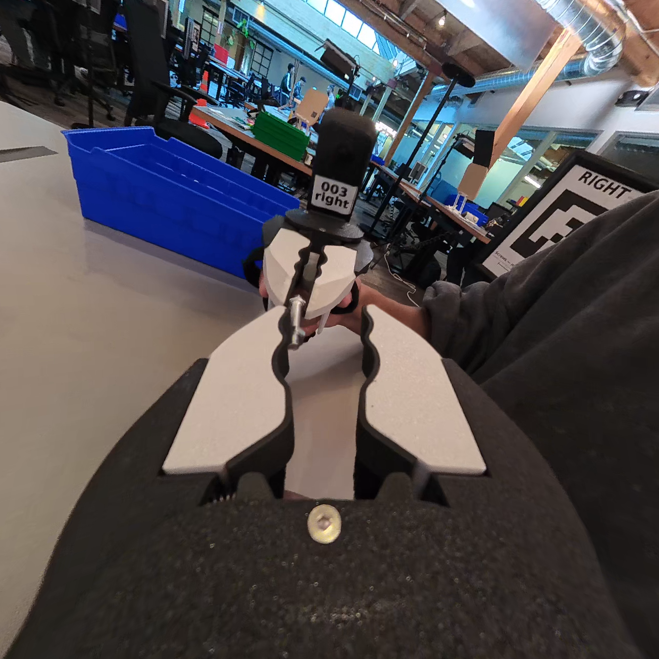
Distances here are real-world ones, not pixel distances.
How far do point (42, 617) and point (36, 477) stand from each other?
20.0 centimetres

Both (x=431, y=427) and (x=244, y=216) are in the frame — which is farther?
(x=244, y=216)

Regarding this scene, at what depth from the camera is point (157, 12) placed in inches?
67.72

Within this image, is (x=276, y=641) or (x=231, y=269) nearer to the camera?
(x=276, y=641)

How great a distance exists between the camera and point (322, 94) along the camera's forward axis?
2.139m

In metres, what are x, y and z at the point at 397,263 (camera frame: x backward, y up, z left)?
(-3.505, 0.833, -0.860)

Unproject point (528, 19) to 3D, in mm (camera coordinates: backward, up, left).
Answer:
(-3079, 3423, -2199)

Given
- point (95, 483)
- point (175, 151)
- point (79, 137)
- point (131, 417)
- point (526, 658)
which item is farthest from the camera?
point (175, 151)

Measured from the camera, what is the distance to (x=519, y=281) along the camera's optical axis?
39.8cm

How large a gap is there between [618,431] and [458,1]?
15.716 ft

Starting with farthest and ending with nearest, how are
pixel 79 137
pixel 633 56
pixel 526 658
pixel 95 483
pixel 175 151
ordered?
pixel 633 56
pixel 175 151
pixel 79 137
pixel 95 483
pixel 526 658

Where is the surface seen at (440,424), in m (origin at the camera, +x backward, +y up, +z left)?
(-0.071, -0.024, -0.028)

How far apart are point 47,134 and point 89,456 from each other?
2.149 feet

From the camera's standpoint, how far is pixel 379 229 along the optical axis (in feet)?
14.522

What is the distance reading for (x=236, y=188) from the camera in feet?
1.764

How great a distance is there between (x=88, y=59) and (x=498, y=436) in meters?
3.646

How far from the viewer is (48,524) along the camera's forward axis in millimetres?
163

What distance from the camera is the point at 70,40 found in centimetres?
238.2

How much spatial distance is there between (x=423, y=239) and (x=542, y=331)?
334.2 centimetres

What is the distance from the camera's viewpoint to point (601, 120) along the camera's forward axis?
3526 millimetres

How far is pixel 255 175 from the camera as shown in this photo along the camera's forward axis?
5.490ft

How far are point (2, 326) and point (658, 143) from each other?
5.234m

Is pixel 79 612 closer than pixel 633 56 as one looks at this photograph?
Yes
